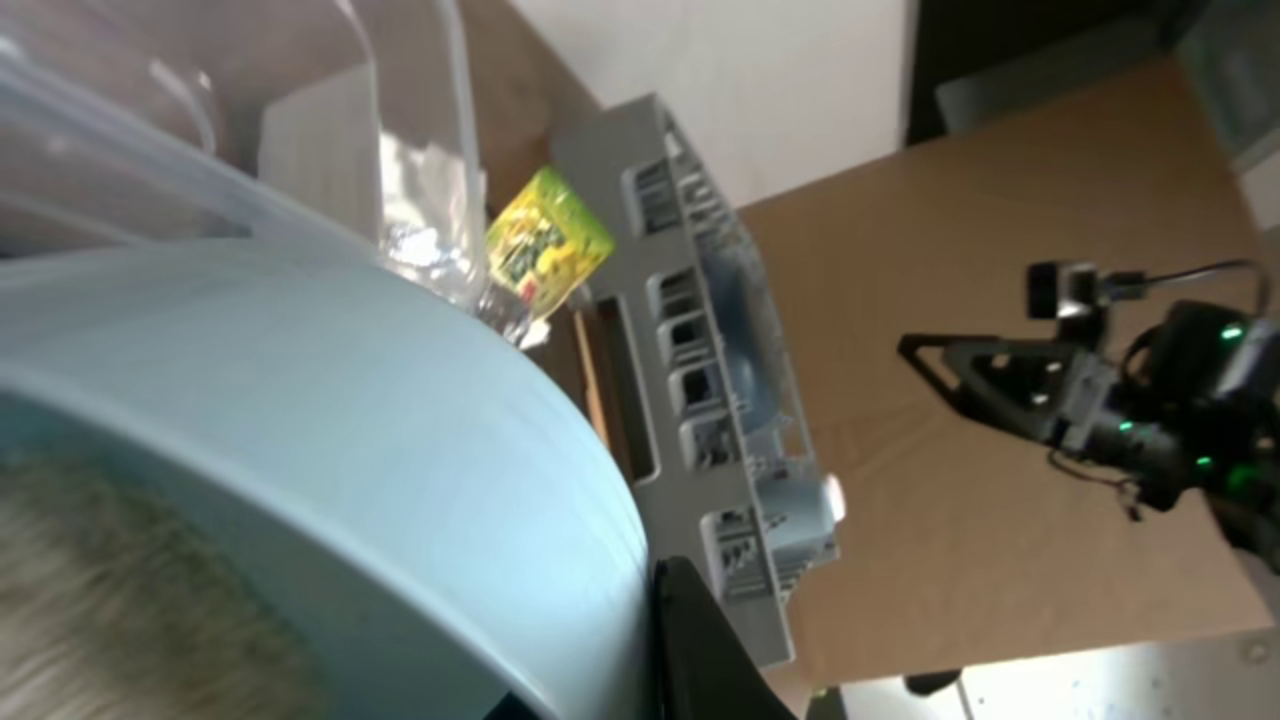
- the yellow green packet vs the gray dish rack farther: The gray dish rack.
